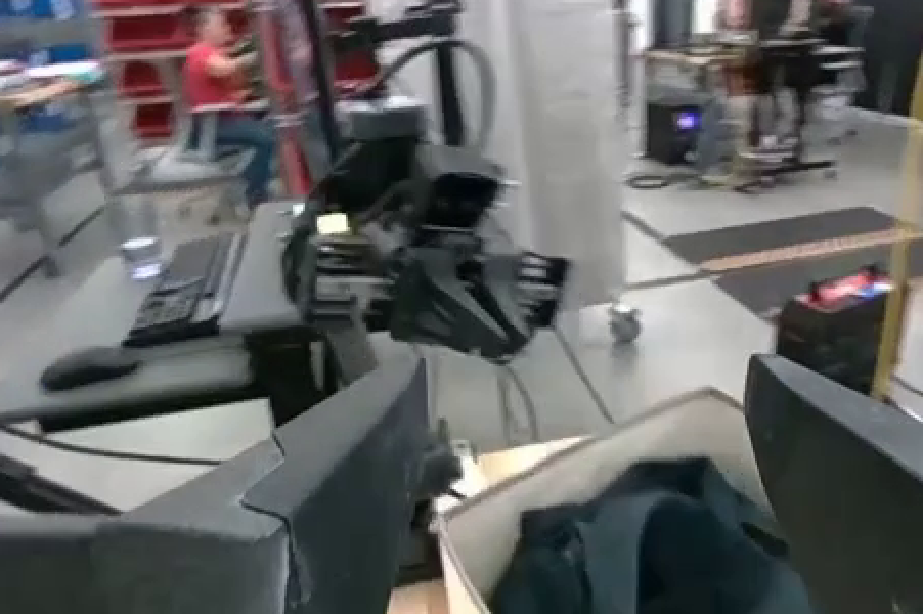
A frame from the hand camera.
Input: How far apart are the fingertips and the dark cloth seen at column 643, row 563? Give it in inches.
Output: 15.5 in
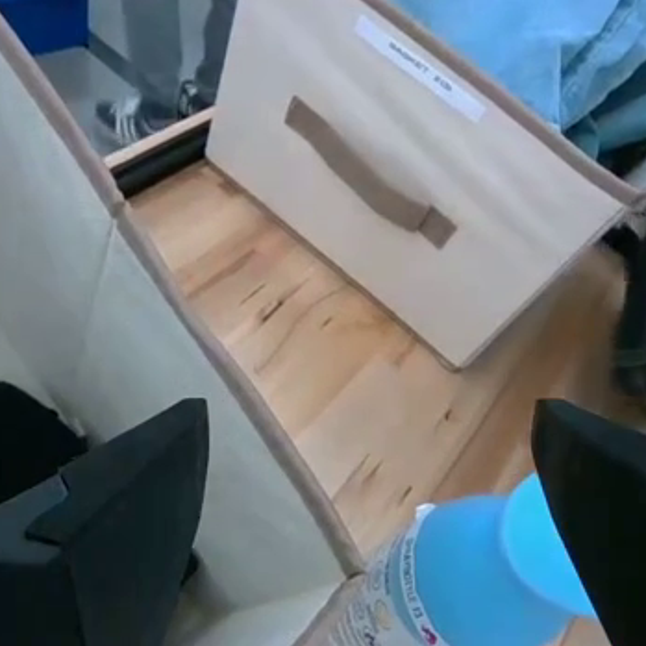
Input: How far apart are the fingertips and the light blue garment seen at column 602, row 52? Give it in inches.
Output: 15.8 in
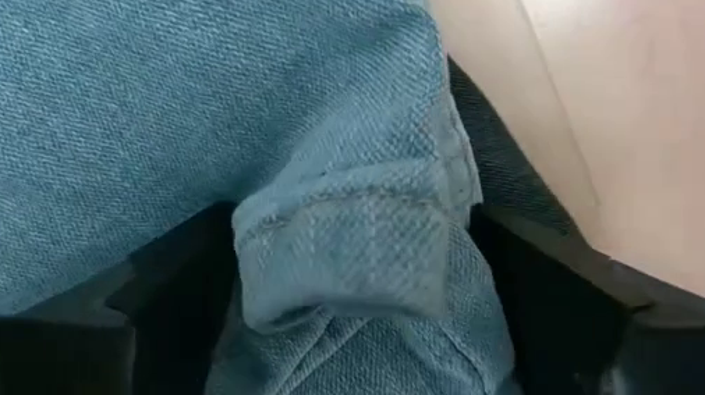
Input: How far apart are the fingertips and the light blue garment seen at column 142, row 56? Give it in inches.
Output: 2.4 in
